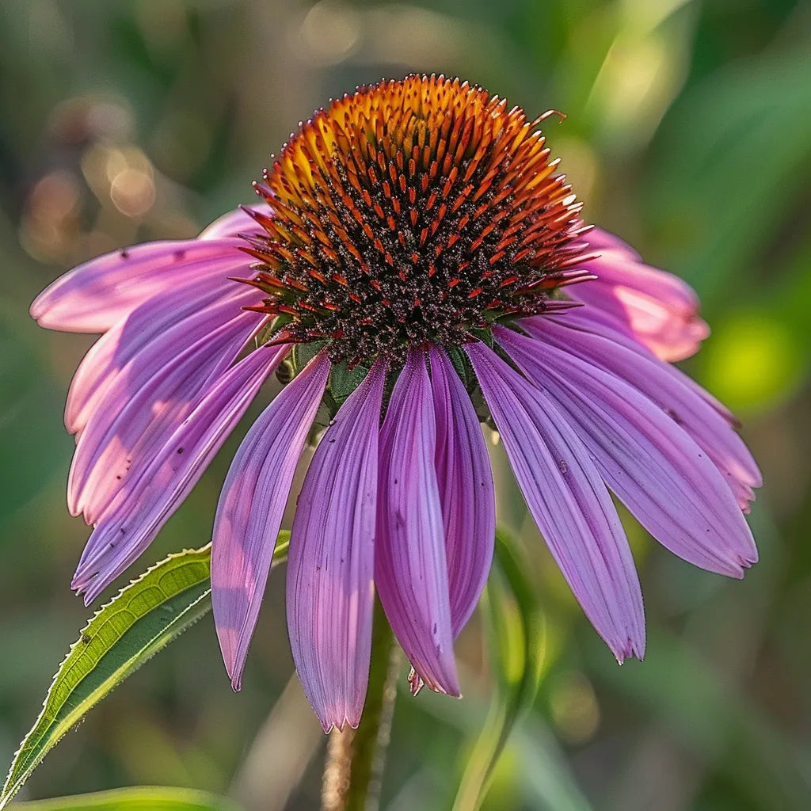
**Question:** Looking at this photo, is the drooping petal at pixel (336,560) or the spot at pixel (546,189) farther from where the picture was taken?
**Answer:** the spot at pixel (546,189)

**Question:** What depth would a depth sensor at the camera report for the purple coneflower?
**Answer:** 16.4 centimeters

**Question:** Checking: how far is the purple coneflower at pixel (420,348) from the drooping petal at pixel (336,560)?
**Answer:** 3.0 centimeters

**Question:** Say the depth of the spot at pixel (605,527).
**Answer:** 14.9 centimeters

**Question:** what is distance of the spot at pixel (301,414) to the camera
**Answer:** 16.0 centimeters

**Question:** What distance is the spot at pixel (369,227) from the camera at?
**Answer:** 16.8 centimeters

